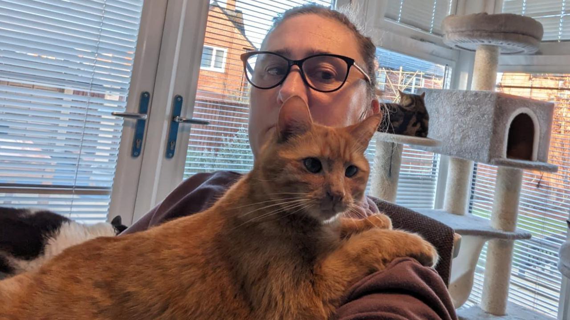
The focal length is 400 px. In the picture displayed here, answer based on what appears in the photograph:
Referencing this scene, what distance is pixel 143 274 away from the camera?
2.67 ft

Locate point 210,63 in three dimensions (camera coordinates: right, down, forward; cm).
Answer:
(-50, -65, 266)

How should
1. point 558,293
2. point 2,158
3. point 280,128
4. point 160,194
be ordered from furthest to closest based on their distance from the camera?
point 558,293
point 160,194
point 2,158
point 280,128

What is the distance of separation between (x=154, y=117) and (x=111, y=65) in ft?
1.26

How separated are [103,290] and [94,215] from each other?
1737 mm

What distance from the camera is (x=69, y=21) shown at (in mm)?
2201

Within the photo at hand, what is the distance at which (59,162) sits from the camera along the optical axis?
2.24 metres

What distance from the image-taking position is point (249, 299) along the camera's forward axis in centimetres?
80

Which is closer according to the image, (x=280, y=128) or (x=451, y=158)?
(x=280, y=128)

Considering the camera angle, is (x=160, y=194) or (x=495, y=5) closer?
(x=160, y=194)

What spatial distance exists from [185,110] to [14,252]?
62.3 inches

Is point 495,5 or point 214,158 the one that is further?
point 495,5

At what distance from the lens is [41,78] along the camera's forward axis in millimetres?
2160

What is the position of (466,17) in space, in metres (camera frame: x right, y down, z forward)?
(1.40, -1.10, 3.05)

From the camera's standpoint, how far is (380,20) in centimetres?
341

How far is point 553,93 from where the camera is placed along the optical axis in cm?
338

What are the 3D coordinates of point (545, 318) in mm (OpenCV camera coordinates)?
(2173, 1319, 3299)

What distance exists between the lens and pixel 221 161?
2783 mm

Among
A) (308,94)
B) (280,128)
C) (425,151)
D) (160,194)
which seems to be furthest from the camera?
(425,151)

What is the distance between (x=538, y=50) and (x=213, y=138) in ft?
9.49

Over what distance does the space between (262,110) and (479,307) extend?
303 cm

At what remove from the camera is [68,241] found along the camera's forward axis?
1.17 meters

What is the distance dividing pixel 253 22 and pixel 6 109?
162 cm
